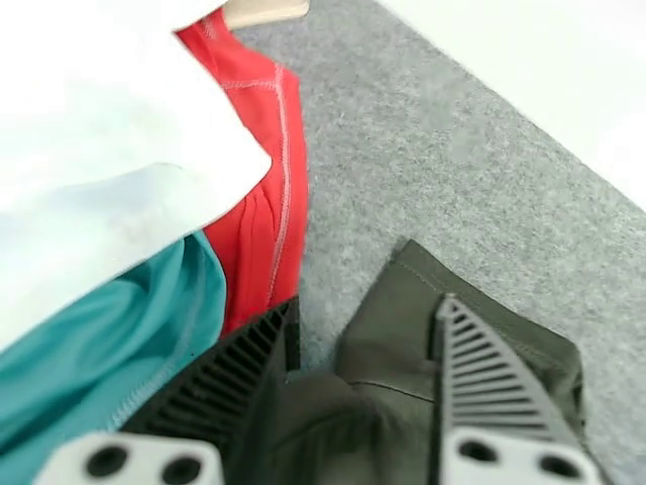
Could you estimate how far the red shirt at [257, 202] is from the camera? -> 21.8 centimeters
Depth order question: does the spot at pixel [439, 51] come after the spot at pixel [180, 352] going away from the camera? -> yes
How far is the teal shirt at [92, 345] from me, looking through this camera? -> 14.6 centimeters
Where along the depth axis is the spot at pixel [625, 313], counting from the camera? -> 27.1 centimeters
